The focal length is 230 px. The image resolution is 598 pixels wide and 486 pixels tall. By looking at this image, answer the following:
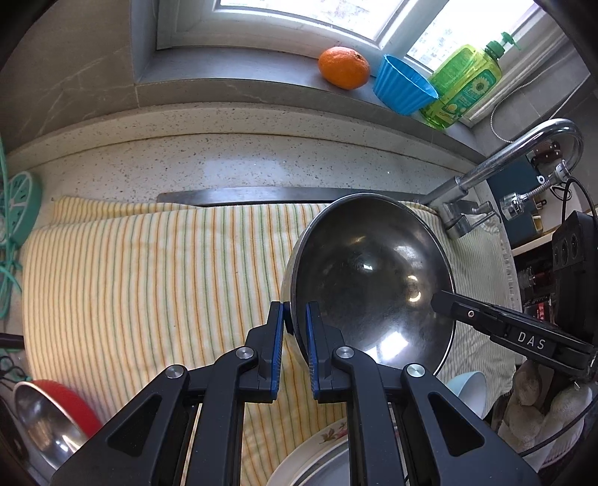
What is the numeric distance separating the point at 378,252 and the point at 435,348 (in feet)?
0.301

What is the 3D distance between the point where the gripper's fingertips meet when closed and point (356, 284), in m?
0.060

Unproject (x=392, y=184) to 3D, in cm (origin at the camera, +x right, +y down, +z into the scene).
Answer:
(17.0, -11.1, 36.3)

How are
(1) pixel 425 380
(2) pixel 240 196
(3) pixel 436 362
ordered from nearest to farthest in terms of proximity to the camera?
(1) pixel 425 380, (3) pixel 436 362, (2) pixel 240 196

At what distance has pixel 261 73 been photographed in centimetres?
23.2

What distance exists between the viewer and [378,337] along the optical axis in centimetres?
16.1

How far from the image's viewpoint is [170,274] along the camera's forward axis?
0.598 feet

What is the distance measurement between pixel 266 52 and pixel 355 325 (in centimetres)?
37.9

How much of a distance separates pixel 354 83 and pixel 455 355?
428 millimetres

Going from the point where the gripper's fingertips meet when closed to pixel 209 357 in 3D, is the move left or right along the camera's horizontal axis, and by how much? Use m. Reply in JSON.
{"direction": "left", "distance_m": 0.073}

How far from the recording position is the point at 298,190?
0.289 meters

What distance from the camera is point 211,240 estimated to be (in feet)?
0.673

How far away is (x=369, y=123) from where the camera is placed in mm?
324

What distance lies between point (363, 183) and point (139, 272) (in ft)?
1.053

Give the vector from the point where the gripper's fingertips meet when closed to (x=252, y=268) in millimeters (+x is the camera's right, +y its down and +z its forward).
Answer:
(-39, -16, 78)

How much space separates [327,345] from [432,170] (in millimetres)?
515

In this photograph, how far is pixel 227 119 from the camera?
260mm

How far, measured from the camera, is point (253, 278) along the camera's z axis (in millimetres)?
206

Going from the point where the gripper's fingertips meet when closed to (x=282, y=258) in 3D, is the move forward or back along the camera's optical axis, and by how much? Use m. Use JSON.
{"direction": "forward", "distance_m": 0.090}

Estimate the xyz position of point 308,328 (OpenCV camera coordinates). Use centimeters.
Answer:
(0.6, 3.5, 9.7)

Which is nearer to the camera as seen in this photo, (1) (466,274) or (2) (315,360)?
(2) (315,360)

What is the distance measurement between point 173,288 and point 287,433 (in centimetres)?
17.5

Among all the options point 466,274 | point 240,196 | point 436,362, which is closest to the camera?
point 436,362

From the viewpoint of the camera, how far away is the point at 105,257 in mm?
163

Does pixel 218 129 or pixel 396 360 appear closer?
pixel 396 360

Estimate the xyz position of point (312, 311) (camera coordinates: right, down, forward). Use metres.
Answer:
(0.009, 0.031, 0.109)

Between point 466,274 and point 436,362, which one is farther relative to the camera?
point 466,274
